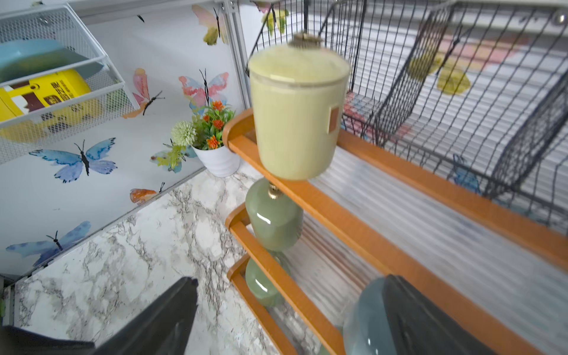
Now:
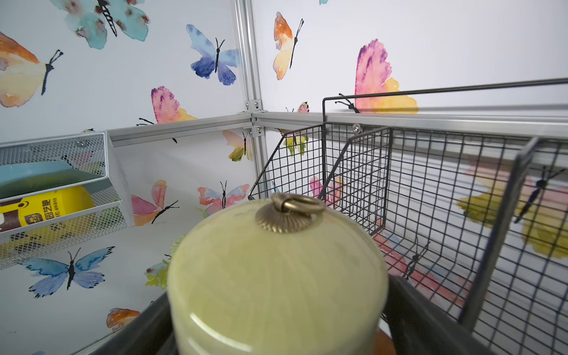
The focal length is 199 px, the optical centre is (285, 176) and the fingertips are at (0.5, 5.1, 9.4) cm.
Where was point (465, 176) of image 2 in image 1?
[411, 38]
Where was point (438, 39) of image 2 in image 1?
out of view
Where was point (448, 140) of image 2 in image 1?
[405, 5]
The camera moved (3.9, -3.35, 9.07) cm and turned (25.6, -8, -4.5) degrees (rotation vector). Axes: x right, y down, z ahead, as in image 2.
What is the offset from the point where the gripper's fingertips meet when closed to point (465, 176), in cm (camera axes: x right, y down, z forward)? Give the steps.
Same point in image 1: (411, 38)
Lens distortion: small, but non-square pixels can throw off triangulation
Depth: about 21.5 cm
Right of the camera = (x - centre x) * depth / focal length = (465 - 285) * 21.5 / 199 = 19.4 cm
Down from the camera = (y - centre y) * depth / focal length = (176 - 176) * 21.5 / 199 = 0.0 cm
From the fingertips = (right, down, depth) - fingertips = (19.4, 0.0, 21.5) - (0.5, 5.1, 9.4) = (18.9, -5.1, 12.1) cm
Between the fingers? no
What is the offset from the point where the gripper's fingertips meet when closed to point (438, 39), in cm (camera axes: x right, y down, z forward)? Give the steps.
Same point in image 1: out of view, so can't triangulate
Depth: about 20.6 cm
Right of the camera: about 15.9 cm
Down from the camera: about -13.3 cm
From the fingertips = (right, down, depth) - fingertips = (15.9, -13.3, 20.6) - (0.5, 5.1, 9.4) = (15.4, -18.4, 11.2) cm
Between the fingers? no
